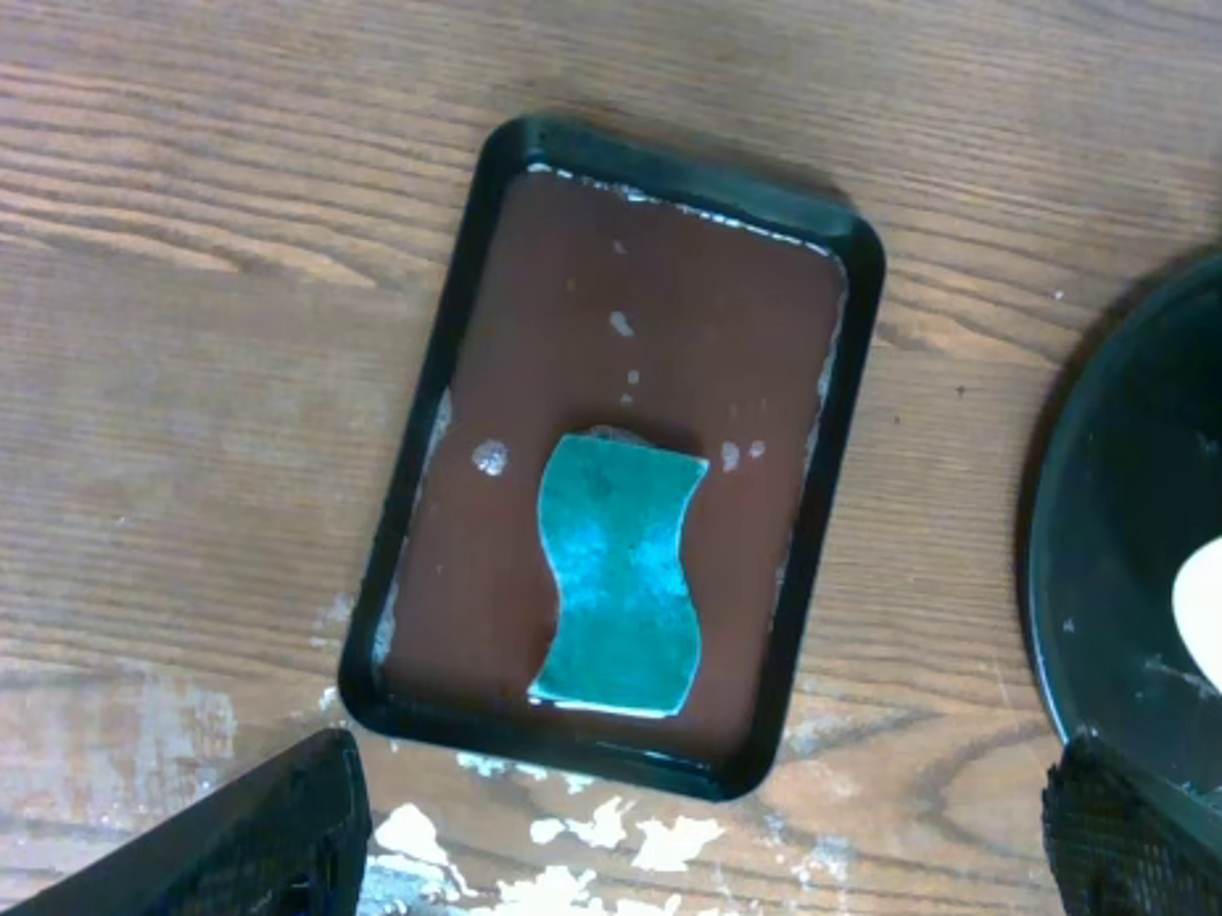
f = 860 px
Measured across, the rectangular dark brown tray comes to 7.6 inches.
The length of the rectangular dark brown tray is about 11.2 inches.
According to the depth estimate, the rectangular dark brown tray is 15.4 inches from the camera.
